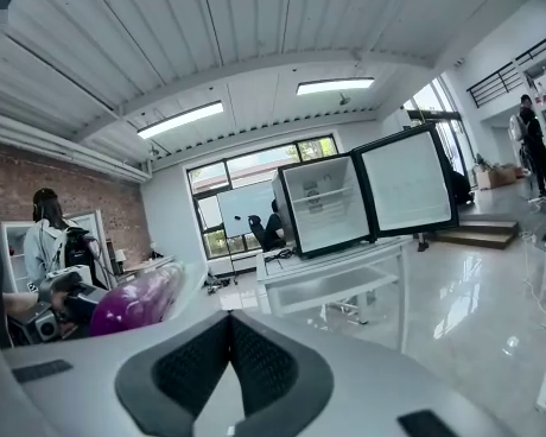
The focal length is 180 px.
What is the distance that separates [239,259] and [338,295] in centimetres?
288.7

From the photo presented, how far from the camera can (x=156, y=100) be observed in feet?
5.406

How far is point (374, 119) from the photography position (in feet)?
13.386

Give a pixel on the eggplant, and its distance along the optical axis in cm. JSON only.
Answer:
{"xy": [129, 297], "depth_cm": 9.9}

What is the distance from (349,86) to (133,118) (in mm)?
3143

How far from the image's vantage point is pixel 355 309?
5.037ft

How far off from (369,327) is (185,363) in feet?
5.556

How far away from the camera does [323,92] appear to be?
2.922 m

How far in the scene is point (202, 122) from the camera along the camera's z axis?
2802 millimetres

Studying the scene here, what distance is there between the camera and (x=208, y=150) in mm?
3553

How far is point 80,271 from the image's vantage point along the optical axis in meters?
0.174

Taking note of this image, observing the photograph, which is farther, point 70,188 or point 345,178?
point 70,188

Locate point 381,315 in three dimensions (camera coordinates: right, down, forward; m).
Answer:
(0.981, 0.816, 1.390)

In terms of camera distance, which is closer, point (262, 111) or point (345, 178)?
point (345, 178)

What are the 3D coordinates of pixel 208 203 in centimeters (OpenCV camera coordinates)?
(-140.4, -33.8, 374.1)

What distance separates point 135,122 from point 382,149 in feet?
9.909

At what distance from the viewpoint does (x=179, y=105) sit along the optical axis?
2123mm

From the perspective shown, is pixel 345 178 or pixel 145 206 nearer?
pixel 345 178
